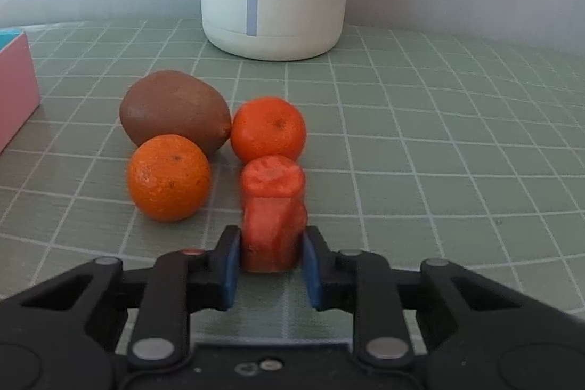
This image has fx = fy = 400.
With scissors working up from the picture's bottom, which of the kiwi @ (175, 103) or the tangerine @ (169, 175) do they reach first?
the tangerine
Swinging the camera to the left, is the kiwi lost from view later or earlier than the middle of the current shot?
later
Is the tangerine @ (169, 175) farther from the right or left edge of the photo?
right
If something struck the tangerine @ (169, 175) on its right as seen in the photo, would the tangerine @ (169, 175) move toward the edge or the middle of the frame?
the edge
